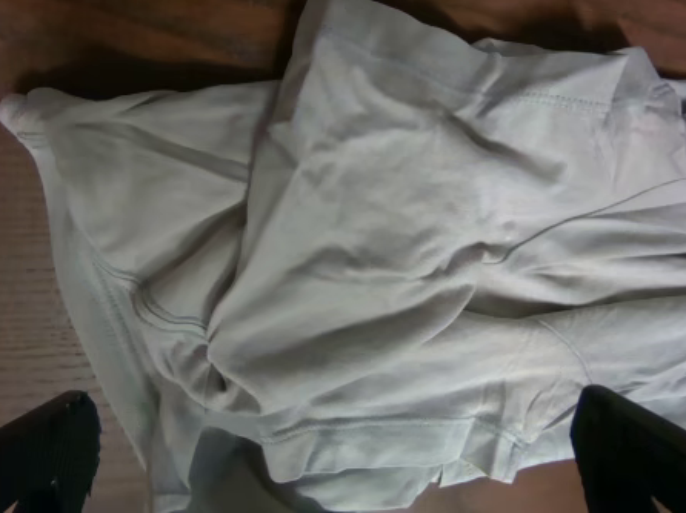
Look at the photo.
[request] Going 6 cm along the direction the fingers point: short of the cloth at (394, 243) still? True or false?
[reply] true
[request] Lateral shift needed to align the end effector with the cloth? Use a full sentence.
[reply] The lateral offset of the cloth from the gripper fingertips is 2.7 cm right.
